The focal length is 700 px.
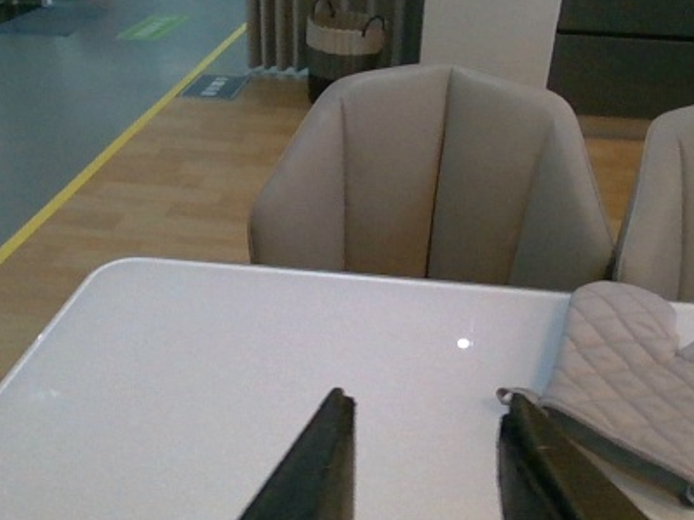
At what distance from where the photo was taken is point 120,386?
63.8cm

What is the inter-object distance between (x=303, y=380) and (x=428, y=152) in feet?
1.256

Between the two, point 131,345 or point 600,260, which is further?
point 600,260

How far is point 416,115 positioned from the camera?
88.5cm

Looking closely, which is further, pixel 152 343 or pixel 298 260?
pixel 298 260

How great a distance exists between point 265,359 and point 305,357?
0.039 m

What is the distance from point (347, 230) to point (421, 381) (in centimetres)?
33.3

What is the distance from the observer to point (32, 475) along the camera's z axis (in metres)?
0.545

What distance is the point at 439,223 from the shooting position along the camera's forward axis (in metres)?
0.924

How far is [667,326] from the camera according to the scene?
0.663 m

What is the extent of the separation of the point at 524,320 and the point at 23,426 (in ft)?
1.609

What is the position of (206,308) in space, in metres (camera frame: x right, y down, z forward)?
(-0.152, 0.053, 0.755)

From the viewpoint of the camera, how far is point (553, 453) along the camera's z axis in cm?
8.3

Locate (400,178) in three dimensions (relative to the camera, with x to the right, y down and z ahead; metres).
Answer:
(0.070, -0.106, 0.902)

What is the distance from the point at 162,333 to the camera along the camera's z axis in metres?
0.713

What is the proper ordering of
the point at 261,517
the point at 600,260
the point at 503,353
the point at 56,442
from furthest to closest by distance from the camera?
the point at 600,260, the point at 503,353, the point at 56,442, the point at 261,517

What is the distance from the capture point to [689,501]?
1.638ft

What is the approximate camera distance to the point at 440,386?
2.088ft

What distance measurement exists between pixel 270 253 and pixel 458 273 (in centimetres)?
25.3

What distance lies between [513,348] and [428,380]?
0.102 meters

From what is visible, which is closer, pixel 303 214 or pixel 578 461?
pixel 578 461

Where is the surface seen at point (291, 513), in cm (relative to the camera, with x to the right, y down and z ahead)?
(-0.6, 2.6, 7.2)

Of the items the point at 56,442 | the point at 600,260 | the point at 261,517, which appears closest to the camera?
the point at 261,517
